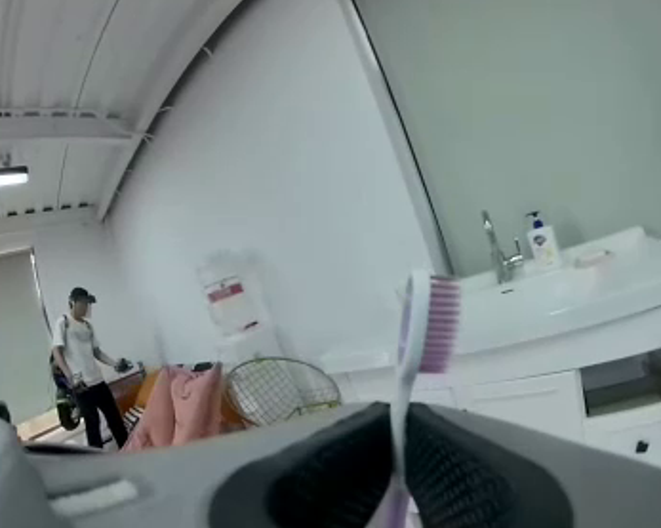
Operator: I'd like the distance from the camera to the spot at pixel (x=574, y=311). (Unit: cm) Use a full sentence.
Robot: The z-distance from the camera to the spot at pixel (x=574, y=311) is 41.5 cm.
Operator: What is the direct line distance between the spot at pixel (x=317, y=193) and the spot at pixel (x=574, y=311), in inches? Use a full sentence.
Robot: From the spot at pixel (x=317, y=193) to the spot at pixel (x=574, y=311) it is 44.9 in.
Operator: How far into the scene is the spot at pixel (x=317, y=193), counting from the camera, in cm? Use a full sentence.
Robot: The camera is separated from the spot at pixel (x=317, y=193) by 133.9 cm.
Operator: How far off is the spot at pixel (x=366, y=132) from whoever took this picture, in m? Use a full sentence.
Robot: Along the camera's viewing axis, the spot at pixel (x=366, y=132) is 1.134 m out.
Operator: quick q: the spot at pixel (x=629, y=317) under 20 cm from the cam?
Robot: no
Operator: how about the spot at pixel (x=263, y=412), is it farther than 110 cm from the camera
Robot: yes
